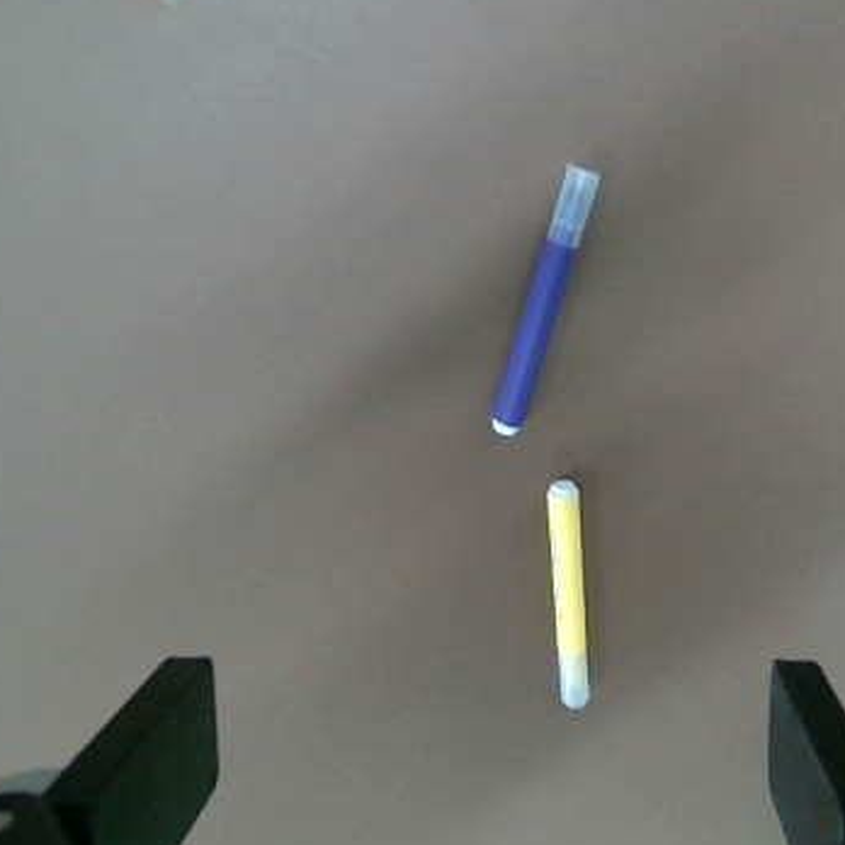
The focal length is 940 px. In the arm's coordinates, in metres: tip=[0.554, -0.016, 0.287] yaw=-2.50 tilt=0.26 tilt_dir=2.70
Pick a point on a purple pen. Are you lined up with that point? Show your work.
Purple pen: pixel (549, 285)
Spot straight below the gripper: (451, 268)
Offset right in the picture ≈ 0.045 m
Offset up in the picture ≈ -0.009 m
Picture right, in the arm's axes = (cos(yaw), sin(yaw)) = (cos(-2.50), sin(-2.50)) = (-0.801, -0.598)
Picture up, in the arm's axes = (-sin(yaw), cos(yaw)) = (0.598, -0.801)
Move = offset right * picture right + offset up * picture up = 0.045 * (-0.801, -0.598) + (-0.009) * (0.598, -0.801) = (-0.041, -0.020) m
New position = tip + move = (0.554, -0.016) + (-0.041, -0.020) = (0.513, -0.036) m
Distance to move = sqrt((-0.041)^2 + (-0.020)^2) = 0.046 m
Lined up (within 0.02 m)? 0.046 >= 0.02, so no
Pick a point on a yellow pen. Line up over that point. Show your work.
Yellow pen: pixel (564, 532)
Spot straight below the gripper: (451, 268)
Offset right in the picture ≈ 0.049 m
Offset up in the picture ≈ -0.139 m
Picture right, in the arm's axes = (cos(yaw), sin(yaw)) = (cos(-2.50), sin(-2.50)) = (-0.801, -0.598)
Picture up, in the arm's axes = (-sin(yaw), cos(yaw)) = (0.598, -0.801)
Move = offset right * picture right + offset up * picture up = 0.049 * (-0.801, -0.598) + (-0.139) * (0.598, -0.801) = (-0.122, 0.082) m
New position = tip + move = (0.554, -0.016) + (-0.122, 0.082) = (0.432, 0.066) m
Distance to move = sqrt((-0.122)^2 + 0.082^2) = 0.147 m
Lined up before the move (within 0.02 m)? 0.147 >= 0.02, so no
